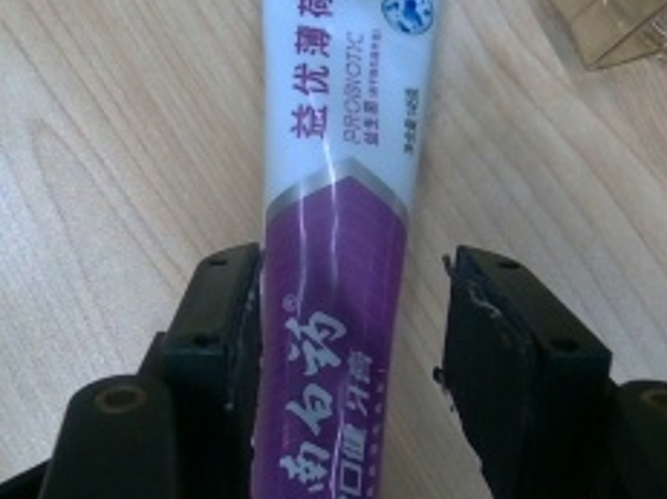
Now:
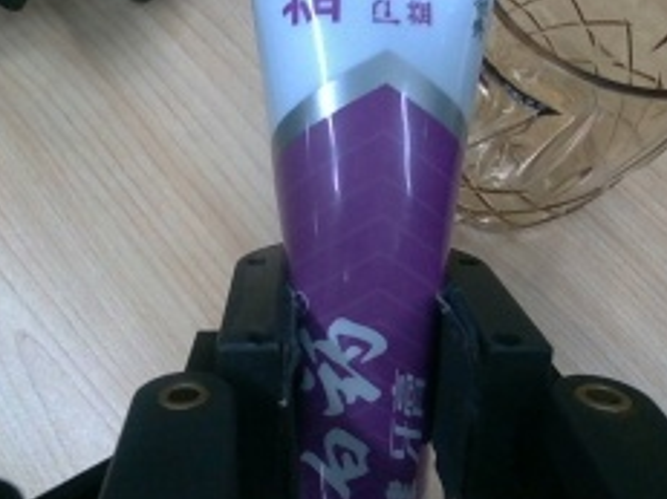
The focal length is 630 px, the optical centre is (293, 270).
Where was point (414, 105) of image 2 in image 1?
moved
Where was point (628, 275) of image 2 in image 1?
out of view
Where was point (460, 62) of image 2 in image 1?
moved
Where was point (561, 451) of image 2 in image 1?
on the gripper
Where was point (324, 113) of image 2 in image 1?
moved
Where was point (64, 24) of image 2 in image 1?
out of view
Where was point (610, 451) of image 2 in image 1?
on the gripper
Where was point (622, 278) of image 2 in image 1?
out of view
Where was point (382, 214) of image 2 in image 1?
moved
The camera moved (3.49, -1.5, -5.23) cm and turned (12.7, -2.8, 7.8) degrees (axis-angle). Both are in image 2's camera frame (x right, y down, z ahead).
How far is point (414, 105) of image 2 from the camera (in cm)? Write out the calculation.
In image 1: it moved, so can't triangulate
Depth ≈ 8.0 cm
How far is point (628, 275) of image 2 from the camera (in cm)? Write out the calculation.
In image 1: out of view, so can't triangulate
Depth ≈ 21.5 cm
